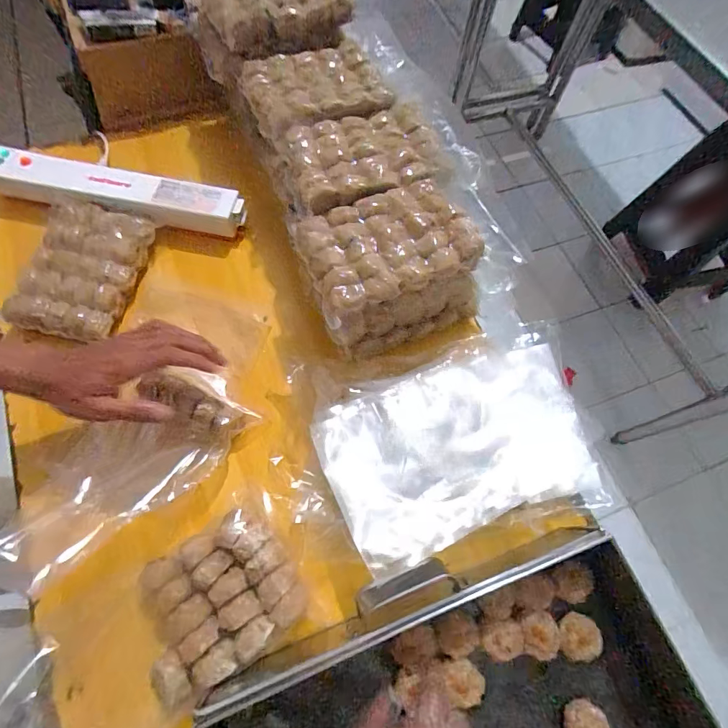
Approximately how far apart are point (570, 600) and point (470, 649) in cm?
11.6

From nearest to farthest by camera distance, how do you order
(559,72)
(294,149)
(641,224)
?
(294,149) → (641,224) → (559,72)

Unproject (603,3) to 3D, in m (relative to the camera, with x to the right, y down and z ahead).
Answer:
(0.868, -1.302, 1.480)

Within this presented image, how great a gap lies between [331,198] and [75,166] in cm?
38.0

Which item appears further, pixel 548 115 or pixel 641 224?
pixel 548 115

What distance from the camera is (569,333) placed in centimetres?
162.5

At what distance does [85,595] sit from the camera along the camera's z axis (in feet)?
1.376

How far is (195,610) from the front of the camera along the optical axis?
392mm

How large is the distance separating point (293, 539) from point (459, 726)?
0.216m

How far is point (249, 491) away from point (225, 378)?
146 millimetres

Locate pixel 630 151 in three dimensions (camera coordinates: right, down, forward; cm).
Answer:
(121.9, -97.2, 187.1)

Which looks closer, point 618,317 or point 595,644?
point 595,644

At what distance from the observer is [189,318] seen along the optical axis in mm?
550

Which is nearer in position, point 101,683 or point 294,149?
point 101,683

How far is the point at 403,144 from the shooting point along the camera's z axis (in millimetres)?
507

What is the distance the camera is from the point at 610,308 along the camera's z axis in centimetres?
154.2

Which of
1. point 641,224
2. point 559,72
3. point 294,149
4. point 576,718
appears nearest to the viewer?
point 576,718

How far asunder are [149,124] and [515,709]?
0.949 metres

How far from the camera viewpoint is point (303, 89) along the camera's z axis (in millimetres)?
540

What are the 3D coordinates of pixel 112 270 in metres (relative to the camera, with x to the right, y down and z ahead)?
(-0.327, -0.122, 0.532)

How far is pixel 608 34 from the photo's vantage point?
162.9 cm

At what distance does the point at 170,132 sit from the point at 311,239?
47.3 cm

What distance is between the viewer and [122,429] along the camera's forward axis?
46.6cm
